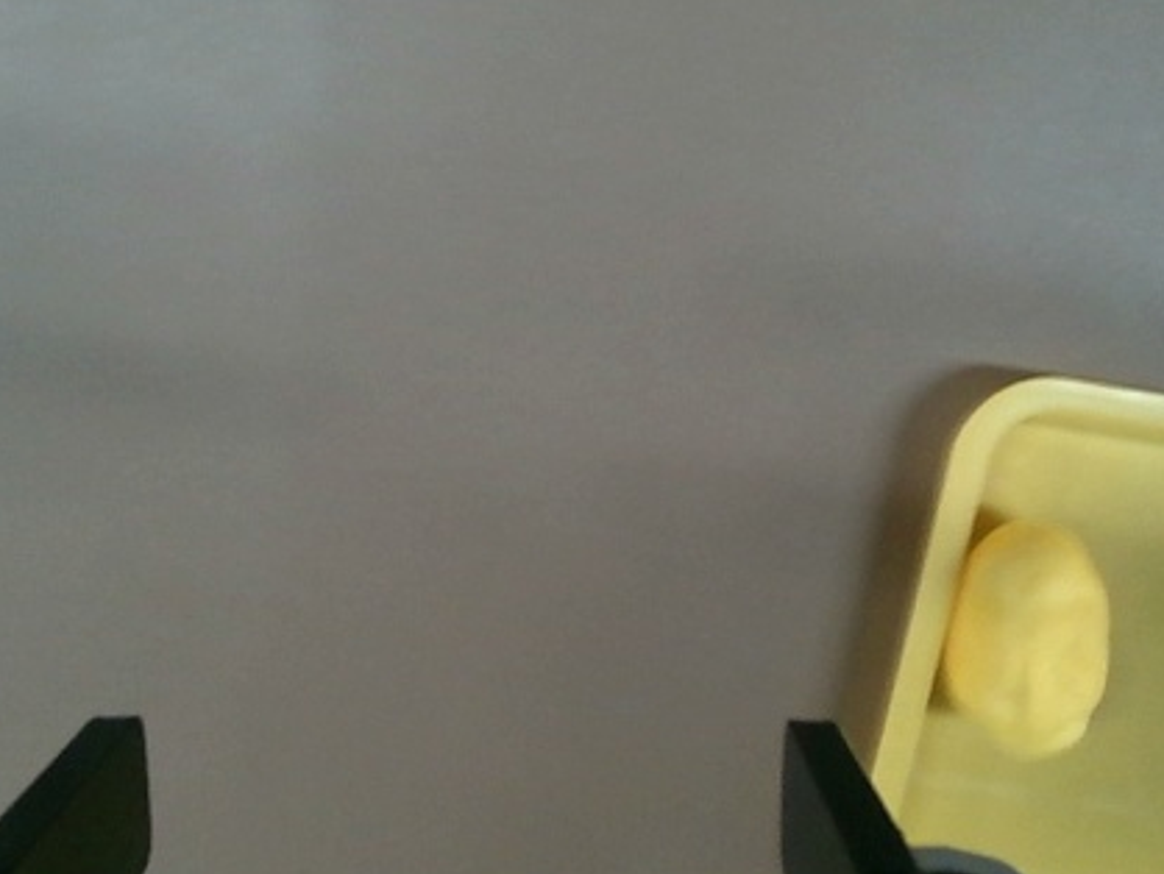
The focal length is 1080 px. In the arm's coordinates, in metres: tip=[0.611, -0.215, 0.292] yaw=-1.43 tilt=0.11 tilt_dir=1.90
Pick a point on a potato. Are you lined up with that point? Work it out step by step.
Potato: at (1023, 661)
Where the gripper would land: (584, 453)
Gap right in the image: about 0.172 m
Gap up in the image: about -0.078 m
Image right, in the arm's axes = (cos(yaw), sin(yaw)) = (cos(-1.43), sin(-1.43)) = (0.140, -0.990)
Image up, in the arm's axes = (-sin(yaw), cos(yaw)) = (0.990, 0.140)
Move = gap right * image right + gap up * image up = 0.172 * (0.140, -0.990) + (-0.078) * (0.990, 0.140) = (-0.053, -0.181) m
Goal = tip + move = (0.611, -0.215) + (-0.053, -0.181) = (0.558, -0.396) m
Length of the move = sqrt((-0.053)^2 + (-0.181)^2) = 0.189 m
Lined up (within 0.02 m)? 0.189 >= 0.02, so no
